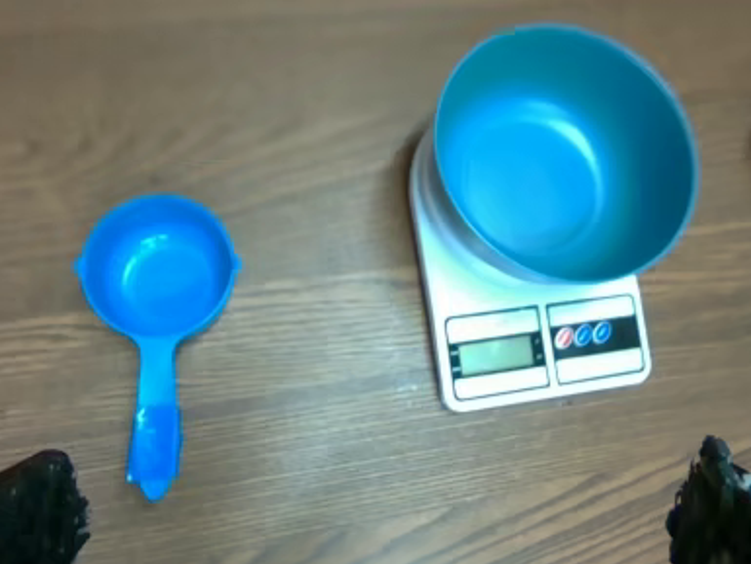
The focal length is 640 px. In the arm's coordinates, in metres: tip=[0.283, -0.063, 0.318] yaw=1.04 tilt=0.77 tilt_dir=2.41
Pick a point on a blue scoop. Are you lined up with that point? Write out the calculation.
Blue scoop: pixel (158, 262)
Where the gripper would land if it went straight down: (292, 461)
Gap right in the picture ≈ -0.093 m
Gap up in the picture ≈ 0.124 m
Picture right, in the arm's axes = (cos(yaw), sin(yaw)) = (cos(1.04), sin(1.04)) = (0.506, 0.862)
Picture up, in the arm's axes = (-sin(yaw), cos(yaw)) = (-0.862, 0.506)
Move = gap right × picture right + gap up × picture up = -0.093 × (0.506, 0.862) + 0.124 × (-0.862, 0.506) = (-0.154, -0.017) m
New position = tip + move = (0.283, -0.063) + (-0.154, -0.017) = (0.129, -0.080) m
Distance to move = √((-0.154)² + (-0.017)²) = 0.155 m
Lined up (within 0.02 m)? 0.155 ≥ 0.02, so no
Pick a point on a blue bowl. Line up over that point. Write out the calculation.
Blue bowl: pixel (566, 155)
Where the gripper would land if it went straight down: (292, 461)
Gap right in the picture ≈ 0.181 m
Gap up in the picture ≈ 0.212 m
Picture right, in the arm's axes = (cos(yaw), sin(yaw)) = (cos(1.04), sin(1.04)) = (0.506, 0.862)
Picture up, in the arm's axes = (-sin(yaw), cos(yaw)) = (-0.862, 0.506)
Move = gap right × picture right + gap up × picture up = 0.181 × (0.506, 0.862) + 0.212 × (-0.862, 0.506) = (-0.091, 0.263) m
New position = tip + move = (0.283, -0.063) + (-0.091, 0.263) = (0.192, 0.200) m
Distance to move = √((-0.091)² + 0.263²) = 0.278 m
Already lined up (within 0.02 m)? 0.278 ≥ 0.02, so no
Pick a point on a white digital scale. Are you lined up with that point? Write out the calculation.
White digital scale: pixel (539, 340)
Where the gripper would land if it went straight down: (292, 461)
Gap right in the picture ≈ 0.162 m
Gap up in the picture ≈ 0.081 m
Picture right, in the arm's axes = (cos(yaw), sin(yaw)) = (cos(1.04), sin(1.04)) = (0.506, 0.862)
Picture up, in the arm's axes = (-sin(yaw), cos(yaw)) = (-0.862, 0.506)
Move = gap right × picture right + gap up × picture up = 0.162 × (0.506, 0.862) + 0.081 × (-0.862, 0.506) = (0.012, 0.181) m
New position = tip + move = (0.283, -0.063) + (0.012, 0.181) = (0.295, 0.118) m
Distance to move = √(0.012² + 0.181²) = 0.181 m
Lined up (within 0.02 m)? 0.181 ≥ 0.02, so no
